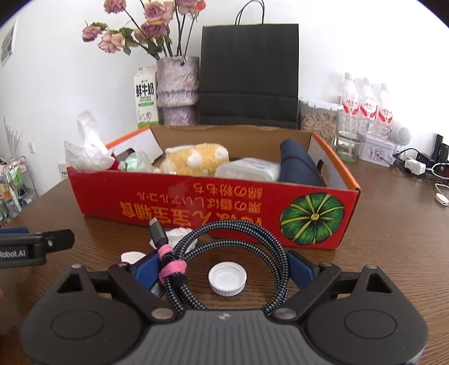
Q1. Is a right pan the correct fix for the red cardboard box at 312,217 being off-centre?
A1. yes

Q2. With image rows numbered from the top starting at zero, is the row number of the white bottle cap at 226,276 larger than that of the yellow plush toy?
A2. yes

